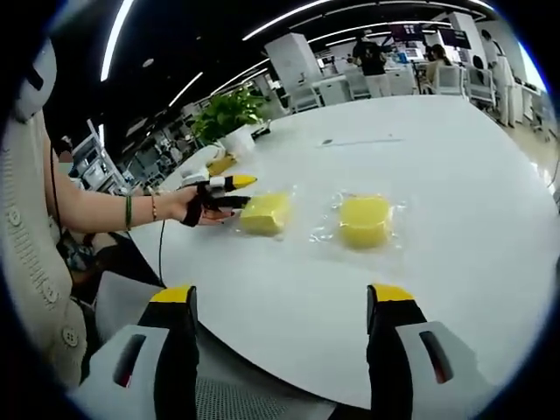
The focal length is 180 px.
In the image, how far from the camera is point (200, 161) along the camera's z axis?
4.127 ft

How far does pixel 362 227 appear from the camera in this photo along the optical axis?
23.1 centimetres

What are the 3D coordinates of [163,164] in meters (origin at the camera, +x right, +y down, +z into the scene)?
(-3.877, -1.383, 5.061)

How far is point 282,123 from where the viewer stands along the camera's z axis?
3.435 feet

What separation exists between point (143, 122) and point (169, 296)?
6627 millimetres

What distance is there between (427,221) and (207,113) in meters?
0.844

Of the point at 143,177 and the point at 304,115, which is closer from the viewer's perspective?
the point at 304,115

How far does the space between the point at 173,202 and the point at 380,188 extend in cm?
42.2

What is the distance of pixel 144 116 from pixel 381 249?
6583 millimetres

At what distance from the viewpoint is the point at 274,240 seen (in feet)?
1.110

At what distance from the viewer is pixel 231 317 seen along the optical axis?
0.244 meters

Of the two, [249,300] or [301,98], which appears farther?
[301,98]

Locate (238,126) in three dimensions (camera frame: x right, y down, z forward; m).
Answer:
(-0.194, -0.364, 0.763)

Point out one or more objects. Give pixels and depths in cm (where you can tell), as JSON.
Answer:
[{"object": "white table", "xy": [455, 219]}, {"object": "potted plant", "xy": [229, 122], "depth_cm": 73.2}]

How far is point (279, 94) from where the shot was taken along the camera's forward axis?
4.899 m

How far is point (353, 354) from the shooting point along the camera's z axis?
14.3cm

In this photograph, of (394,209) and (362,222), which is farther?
(394,209)

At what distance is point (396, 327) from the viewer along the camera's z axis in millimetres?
59
